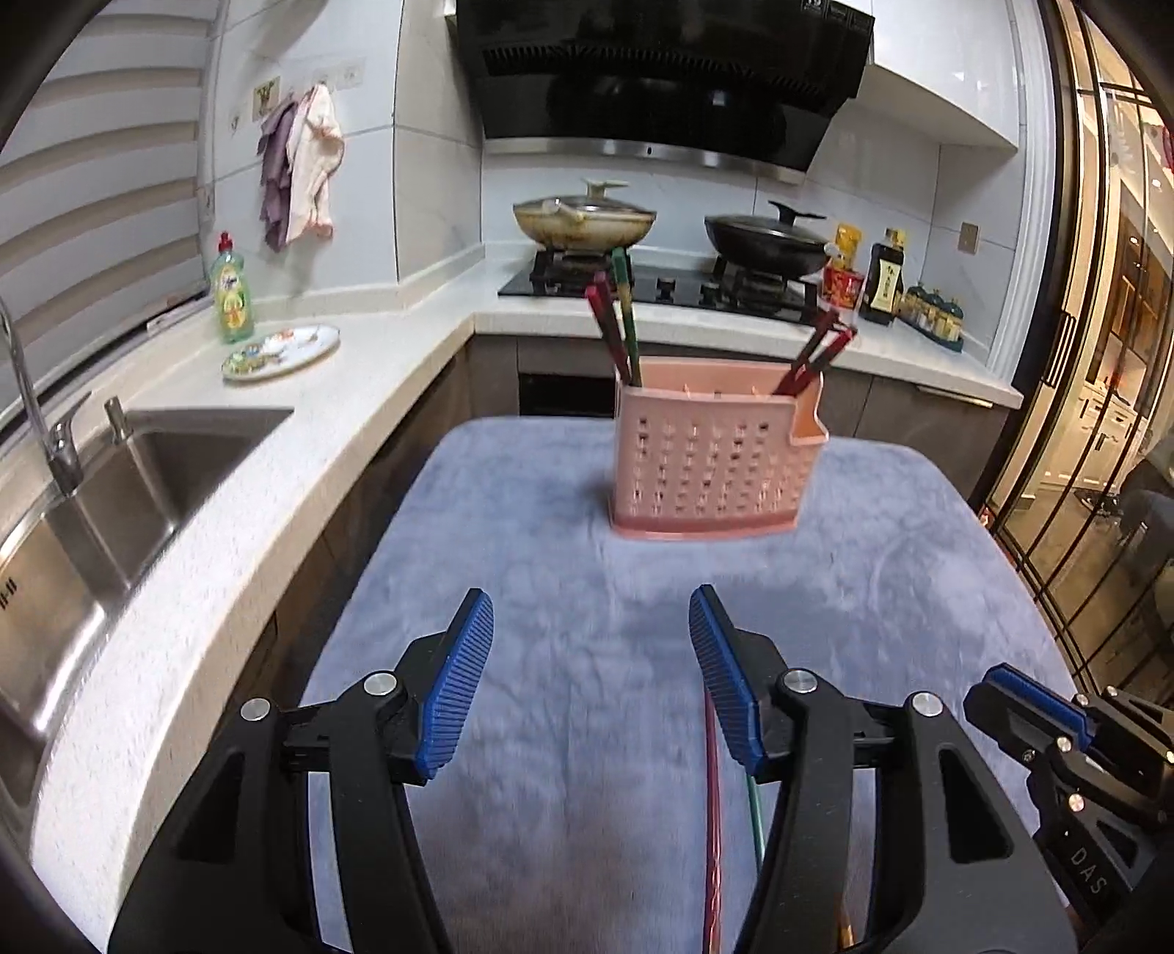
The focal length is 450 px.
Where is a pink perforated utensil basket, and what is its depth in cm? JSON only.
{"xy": [715, 459], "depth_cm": 35.0}
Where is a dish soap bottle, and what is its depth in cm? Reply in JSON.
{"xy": [230, 289], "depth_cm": 59.2}
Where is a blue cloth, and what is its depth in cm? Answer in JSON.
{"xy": [560, 829], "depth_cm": 19.7}
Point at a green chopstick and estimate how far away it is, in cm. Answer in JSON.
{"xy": [621, 276], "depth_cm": 25.5}
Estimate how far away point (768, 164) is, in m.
0.94
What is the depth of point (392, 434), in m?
0.48
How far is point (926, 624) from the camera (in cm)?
30.2
